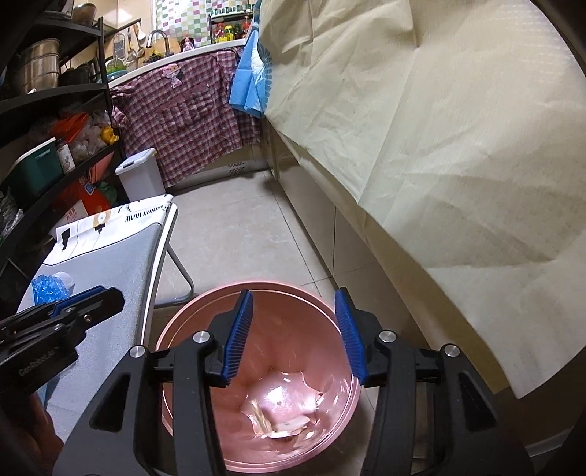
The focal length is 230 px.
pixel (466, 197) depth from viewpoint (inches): 2.4
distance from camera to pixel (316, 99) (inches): 8.4
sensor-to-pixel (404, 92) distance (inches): 3.6
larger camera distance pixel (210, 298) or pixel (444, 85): pixel (210, 298)
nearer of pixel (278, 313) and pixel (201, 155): pixel (278, 313)
